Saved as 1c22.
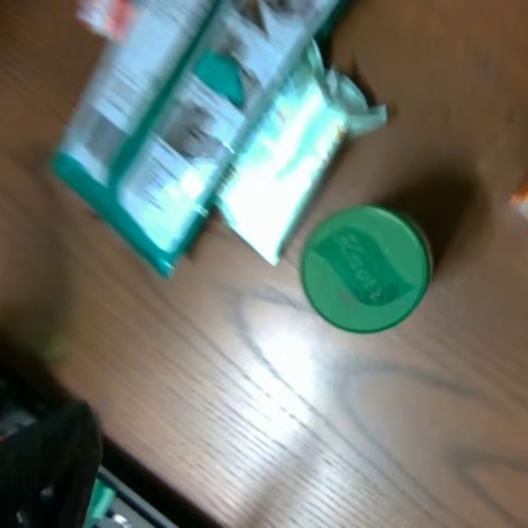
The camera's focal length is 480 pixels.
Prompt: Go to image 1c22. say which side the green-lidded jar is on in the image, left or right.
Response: right

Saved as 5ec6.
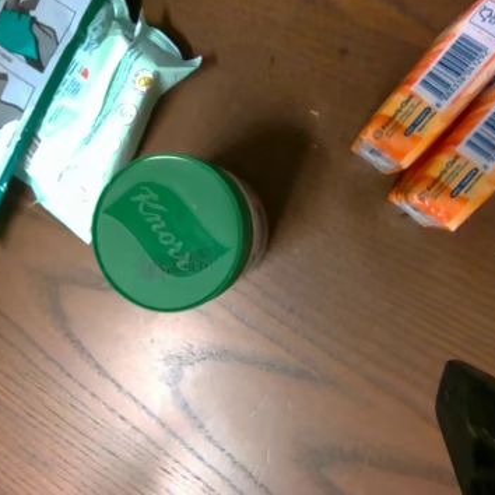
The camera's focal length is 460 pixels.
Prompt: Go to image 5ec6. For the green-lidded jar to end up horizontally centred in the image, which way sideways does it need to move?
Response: right

